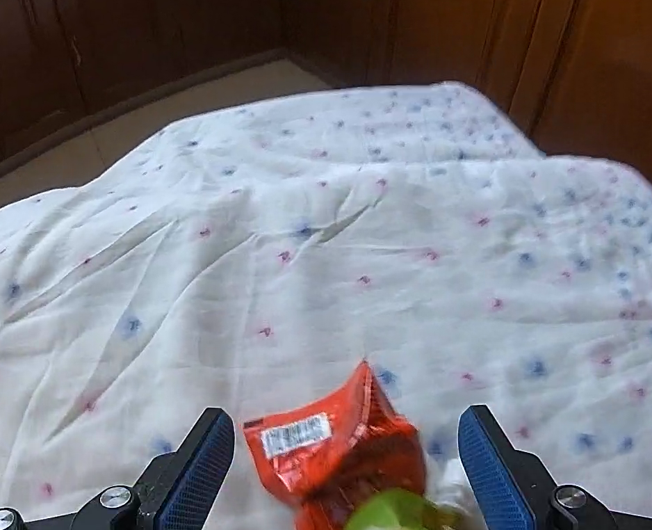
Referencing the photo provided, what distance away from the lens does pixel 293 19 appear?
126.9 centimetres

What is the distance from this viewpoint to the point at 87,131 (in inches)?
46.84

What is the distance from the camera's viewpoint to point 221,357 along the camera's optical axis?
0.203 meters

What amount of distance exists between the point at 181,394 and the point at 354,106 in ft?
1.221

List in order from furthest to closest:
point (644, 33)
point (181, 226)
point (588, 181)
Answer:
point (644, 33) → point (588, 181) → point (181, 226)

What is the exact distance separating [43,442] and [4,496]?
0.040m

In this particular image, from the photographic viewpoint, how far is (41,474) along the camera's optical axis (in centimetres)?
16.0

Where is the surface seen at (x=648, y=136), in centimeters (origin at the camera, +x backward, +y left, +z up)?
(-54.9, -53.4, 23.1)

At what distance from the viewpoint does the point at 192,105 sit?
4.124 feet

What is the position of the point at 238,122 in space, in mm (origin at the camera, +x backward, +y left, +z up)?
(-427, 92, 150)

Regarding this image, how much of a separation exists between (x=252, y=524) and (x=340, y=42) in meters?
1.253

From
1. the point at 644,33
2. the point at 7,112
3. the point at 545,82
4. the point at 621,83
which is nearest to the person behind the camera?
the point at 644,33

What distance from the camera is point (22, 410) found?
17.9cm

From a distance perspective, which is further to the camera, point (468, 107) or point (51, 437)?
point (468, 107)

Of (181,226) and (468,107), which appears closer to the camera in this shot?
(181,226)

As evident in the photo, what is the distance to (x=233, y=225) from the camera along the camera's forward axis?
0.254 metres

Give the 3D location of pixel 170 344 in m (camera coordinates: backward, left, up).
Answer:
(-0.205, 0.079, -0.039)

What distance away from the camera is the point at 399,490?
139 millimetres

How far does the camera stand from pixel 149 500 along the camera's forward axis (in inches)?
2.84

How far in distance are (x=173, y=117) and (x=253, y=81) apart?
304 millimetres

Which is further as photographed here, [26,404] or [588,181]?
[588,181]

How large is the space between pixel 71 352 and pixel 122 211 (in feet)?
0.347

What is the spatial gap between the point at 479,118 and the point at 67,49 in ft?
3.758
